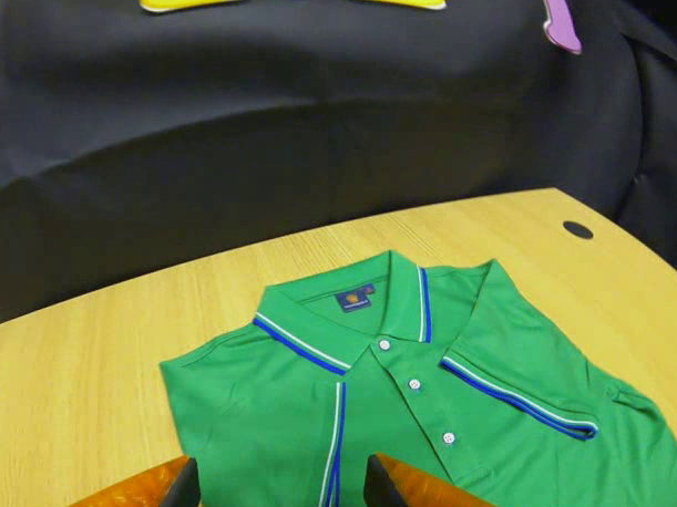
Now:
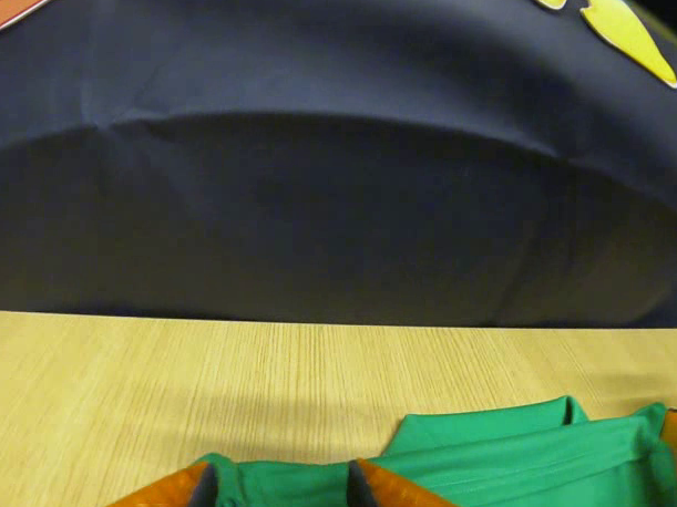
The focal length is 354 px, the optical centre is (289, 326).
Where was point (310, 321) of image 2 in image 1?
[202, 257]
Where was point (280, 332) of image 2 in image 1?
[184, 268]
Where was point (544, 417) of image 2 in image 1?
[370, 267]
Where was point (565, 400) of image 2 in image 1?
[390, 253]
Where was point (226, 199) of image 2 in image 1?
[121, 197]
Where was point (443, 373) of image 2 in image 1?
[295, 260]
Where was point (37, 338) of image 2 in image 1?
[28, 329]
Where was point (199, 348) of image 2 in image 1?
[137, 293]
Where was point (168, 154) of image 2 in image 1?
[78, 181]
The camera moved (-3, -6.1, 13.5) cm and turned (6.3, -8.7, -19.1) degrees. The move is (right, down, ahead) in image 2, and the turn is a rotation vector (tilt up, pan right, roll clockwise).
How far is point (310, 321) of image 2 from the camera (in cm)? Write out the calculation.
Match in image 1: (202, 257)
Lens distortion: too large to triangulate
Depth ~ 28.6 cm
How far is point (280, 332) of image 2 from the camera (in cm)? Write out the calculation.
Match in image 1: (184, 268)
Lens distortion: too large to triangulate
Depth ~ 26.6 cm
